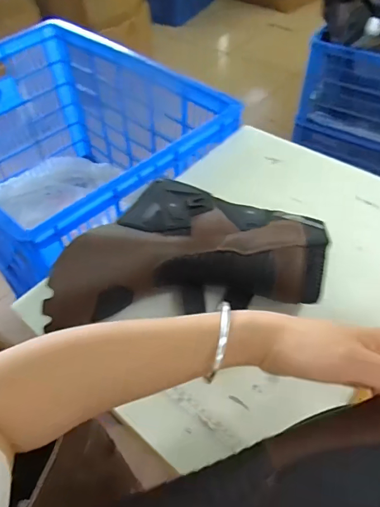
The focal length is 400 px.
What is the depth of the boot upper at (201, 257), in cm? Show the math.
Edges: (49, 272), (329, 241)
Physical size ≈ 35.2 cm
Size in pixels = √((329 − 49)² + (272 − 241)²) = 282 px
Depth = focal length × physical size / size in pixels = 400 × 35.2 / 282 = 49.9 cm
